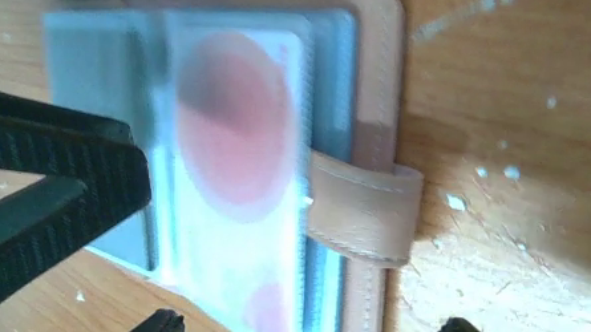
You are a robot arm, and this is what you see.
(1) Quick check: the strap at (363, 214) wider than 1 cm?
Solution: Yes
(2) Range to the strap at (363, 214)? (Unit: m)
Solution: I'd estimate 0.119 m.
